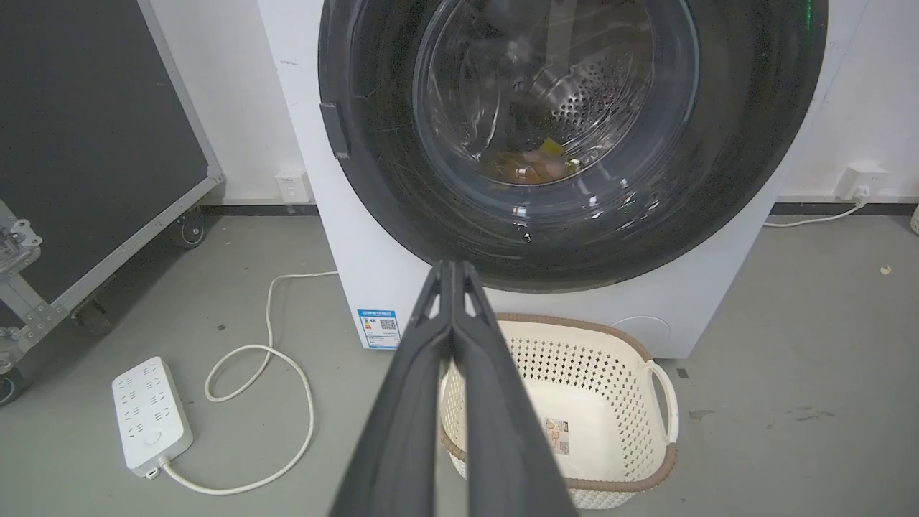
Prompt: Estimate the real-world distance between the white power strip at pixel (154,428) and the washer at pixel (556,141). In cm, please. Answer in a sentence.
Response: The Euclidean distance from the white power strip at pixel (154,428) to the washer at pixel (556,141) measures 81.1cm.

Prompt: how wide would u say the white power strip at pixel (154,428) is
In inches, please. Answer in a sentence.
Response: Width-wise, the white power strip at pixel (154,428) comes in at 4.4in.

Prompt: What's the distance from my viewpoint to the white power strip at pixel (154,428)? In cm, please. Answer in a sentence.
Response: From the lens, the white power strip at pixel (154,428) is about 58.9cm away.

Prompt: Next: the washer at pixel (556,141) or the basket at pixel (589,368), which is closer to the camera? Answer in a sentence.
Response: Of the washer at pixel (556,141) and the basket at pixel (589,368), the camera is closer to the washer.

